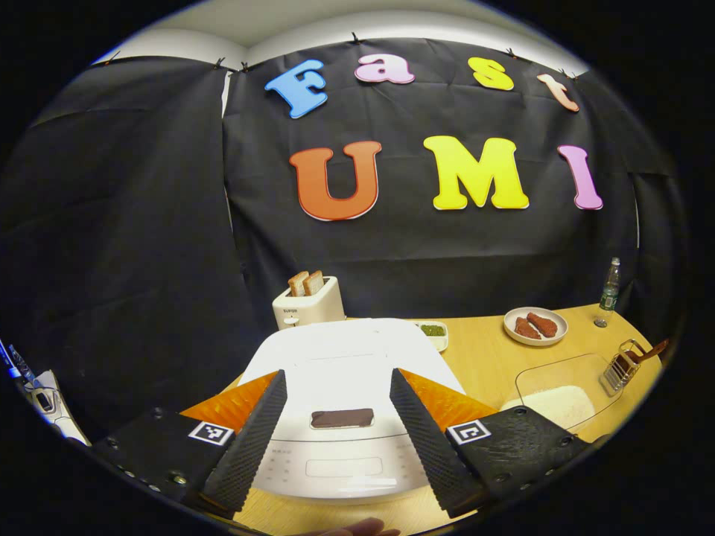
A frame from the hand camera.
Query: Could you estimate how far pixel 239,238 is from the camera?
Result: 82.9 cm
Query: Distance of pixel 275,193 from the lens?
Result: 79.0 cm
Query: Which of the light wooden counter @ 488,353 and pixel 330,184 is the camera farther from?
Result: pixel 330,184
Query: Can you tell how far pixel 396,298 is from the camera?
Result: 82.9 cm
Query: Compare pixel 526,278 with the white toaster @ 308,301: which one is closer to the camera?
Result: the white toaster @ 308,301
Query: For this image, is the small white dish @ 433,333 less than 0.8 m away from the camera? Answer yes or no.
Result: yes
